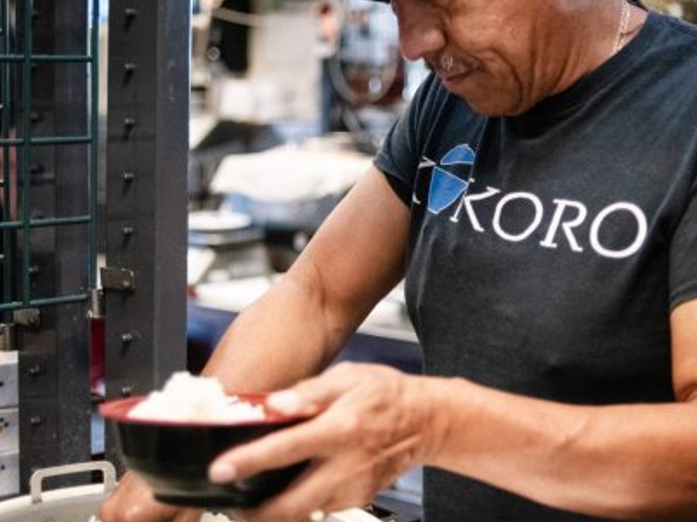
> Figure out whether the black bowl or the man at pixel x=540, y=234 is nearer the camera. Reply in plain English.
Out of the man at pixel x=540, y=234 and the black bowl, closest to the camera is the black bowl.
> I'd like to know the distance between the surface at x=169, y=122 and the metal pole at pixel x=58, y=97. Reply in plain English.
As the crow flies, the surface at x=169, y=122 to the metal pole at pixel x=58, y=97 is 0.18 meters.
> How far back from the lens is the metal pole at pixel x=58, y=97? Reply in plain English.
The camera is separated from the metal pole at pixel x=58, y=97 by 2.46 meters.
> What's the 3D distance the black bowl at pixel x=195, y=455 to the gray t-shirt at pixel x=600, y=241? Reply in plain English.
The black bowl at pixel x=195, y=455 and the gray t-shirt at pixel x=600, y=241 are 0.61 meters apart.
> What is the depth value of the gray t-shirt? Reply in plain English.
Relative to the camera, the gray t-shirt sits at a depth of 2.21 meters.
